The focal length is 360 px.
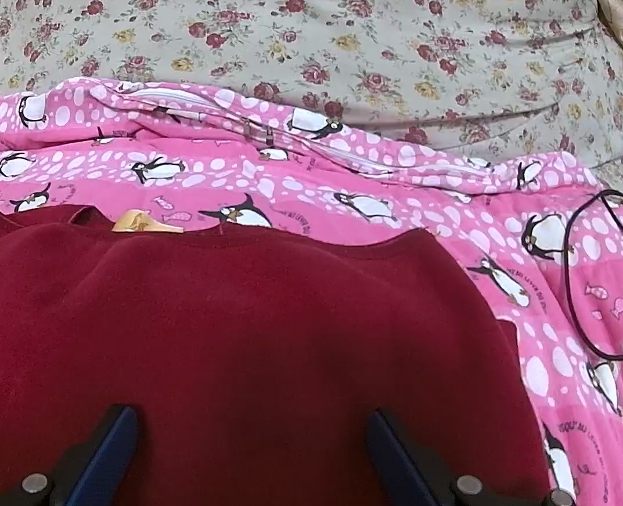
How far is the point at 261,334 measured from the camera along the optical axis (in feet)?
0.413

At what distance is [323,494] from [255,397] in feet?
0.126

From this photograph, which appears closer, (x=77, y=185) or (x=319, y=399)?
(x=319, y=399)

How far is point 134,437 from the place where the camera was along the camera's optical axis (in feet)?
0.280

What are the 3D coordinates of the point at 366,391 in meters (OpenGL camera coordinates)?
(0.020, -0.046, -0.113)

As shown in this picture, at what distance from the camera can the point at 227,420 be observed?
9.8 centimetres

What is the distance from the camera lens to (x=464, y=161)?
339mm

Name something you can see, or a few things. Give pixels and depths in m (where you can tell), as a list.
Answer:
- dark red fleece garment [206,326]: 0.125 m
- pink penguin-print blanket [614,395]
- floral bedsheet [323,24]: 0.345 m

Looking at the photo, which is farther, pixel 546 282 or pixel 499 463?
pixel 546 282

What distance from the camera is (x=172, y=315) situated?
0.413 feet

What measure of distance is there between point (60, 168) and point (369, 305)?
0.334 metres

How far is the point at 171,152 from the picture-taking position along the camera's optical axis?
317mm

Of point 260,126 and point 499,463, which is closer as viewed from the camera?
point 499,463

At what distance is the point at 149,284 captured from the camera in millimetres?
139

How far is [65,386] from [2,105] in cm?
43.0

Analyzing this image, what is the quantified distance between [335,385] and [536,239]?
0.265m

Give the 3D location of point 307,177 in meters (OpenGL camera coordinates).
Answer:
(-0.002, 0.068, -0.313)

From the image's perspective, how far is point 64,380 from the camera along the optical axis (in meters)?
0.092
